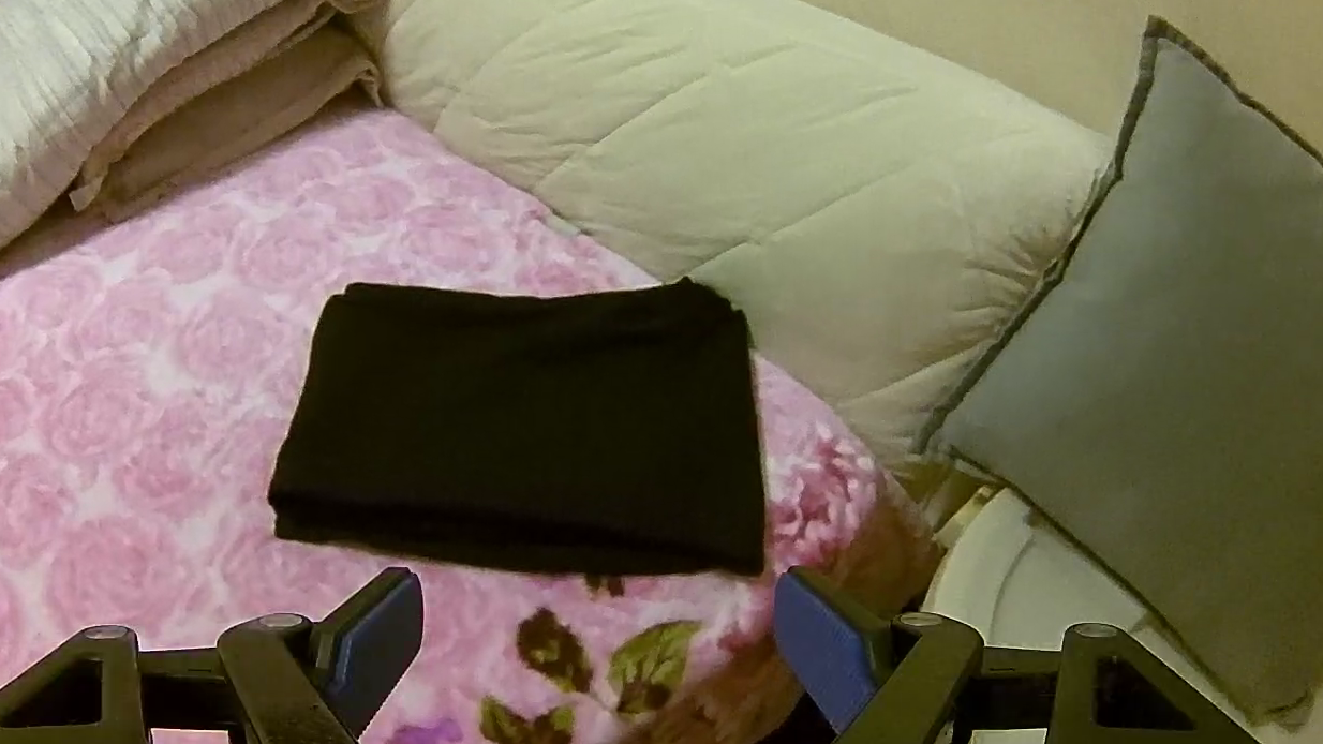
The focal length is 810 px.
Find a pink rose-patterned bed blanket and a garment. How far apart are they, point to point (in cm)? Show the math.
Pink rose-patterned bed blanket: pixel (77, 427), depth ~ 65.8 cm
Garment: pixel (513, 432), depth ~ 61.4 cm
Difference in the image plane ~ 42.7 cm
Depth difference = 65.8 - 61.4 = 4.4 cm
Distance = sqrt(difference in the image plane**2 + depth difference**2) = sqrt(42.7**2 + 4.4**2) = 42.9 cm
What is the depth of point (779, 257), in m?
0.701
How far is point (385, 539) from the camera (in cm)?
56.6
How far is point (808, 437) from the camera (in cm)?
61.5
